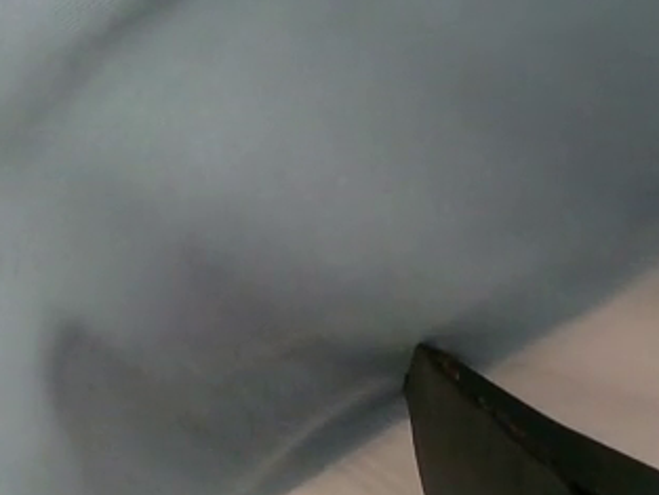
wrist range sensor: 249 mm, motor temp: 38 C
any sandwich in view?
No, none in view.
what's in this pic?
A blurry close-up of grey-blue fabric over a pale pinkish surface, with a dark pointed gripper-like part at the lower right.
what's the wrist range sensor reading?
249 mm
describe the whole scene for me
A blurry close-up of grey-blue fabric with soft folds fills most of the view. A pale pinkish-beige surface shows at the lower right. A dark, pointed piece, probably a gripper finger, comes in from the bottom right corner.
Estimate depth: the point at <264, 279>. Measure in cm. Roughly is fine. Write numbers in words.
Fifteen centimetres
Is it the point at <390, 342> or the point at <636, 148> that's closer to the camera?
The point at <636, 148>
camera to the cloth seen at <245, 55> distance pls
Measure in cm. Roughly is fine. Write numbers in words.
Fourteen centimetres
which is deeper the point at <135, 384> or the point at <205, 9>
The point at <135, 384>
